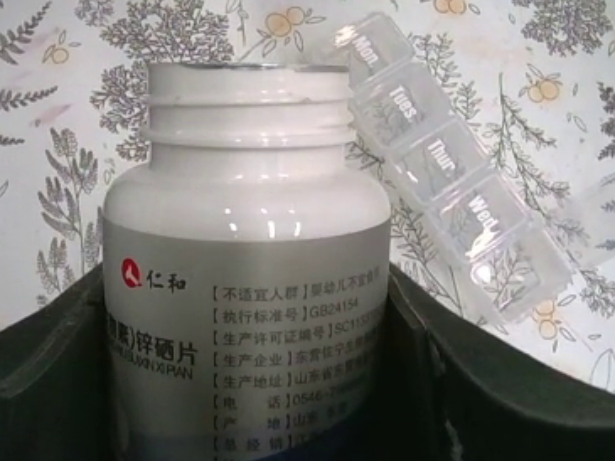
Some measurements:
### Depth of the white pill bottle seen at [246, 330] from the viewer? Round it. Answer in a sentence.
It's 10 cm away.

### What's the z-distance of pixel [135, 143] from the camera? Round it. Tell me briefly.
Looks like 28 cm.

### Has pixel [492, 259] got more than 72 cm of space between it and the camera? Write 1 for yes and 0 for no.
0

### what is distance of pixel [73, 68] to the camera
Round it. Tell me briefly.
28 cm, roughly.

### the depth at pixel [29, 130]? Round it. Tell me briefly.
Maybe 27 cm.

